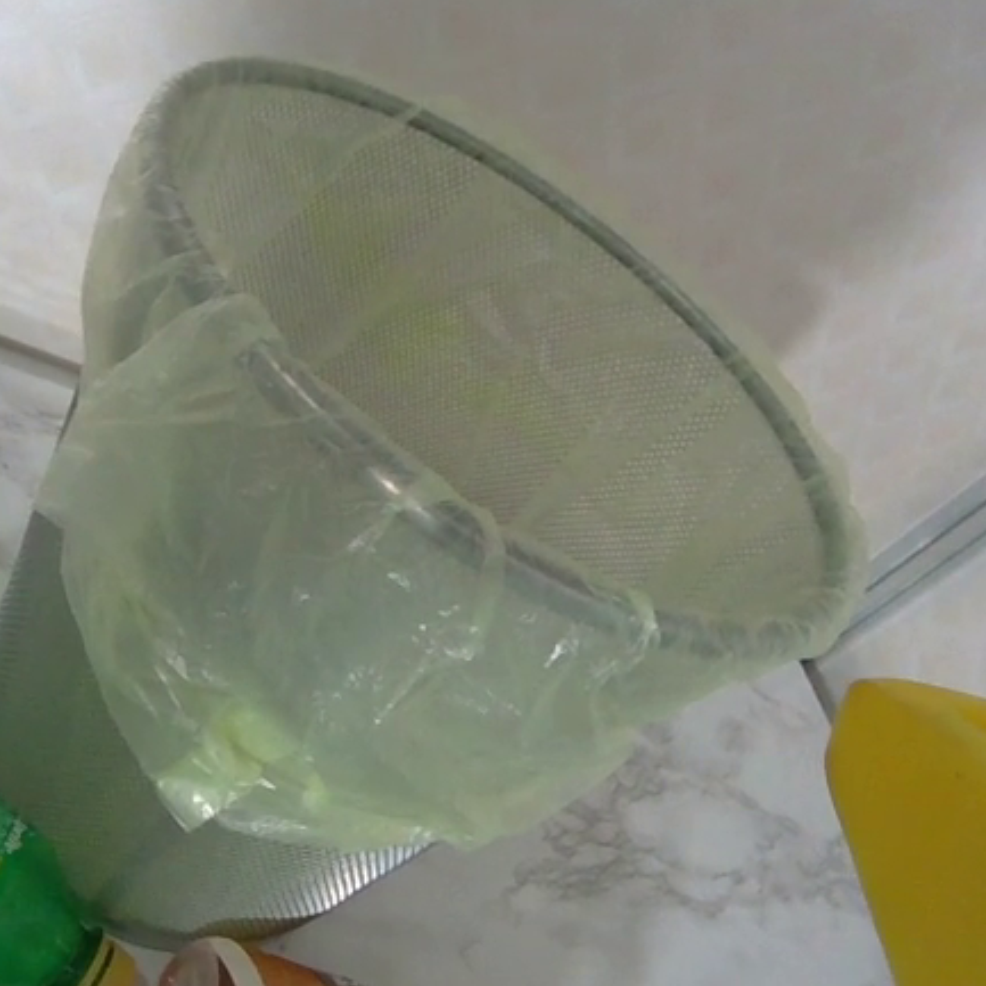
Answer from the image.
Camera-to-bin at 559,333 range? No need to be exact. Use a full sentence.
The scene depth at the bin at 559,333 is 41 cm.
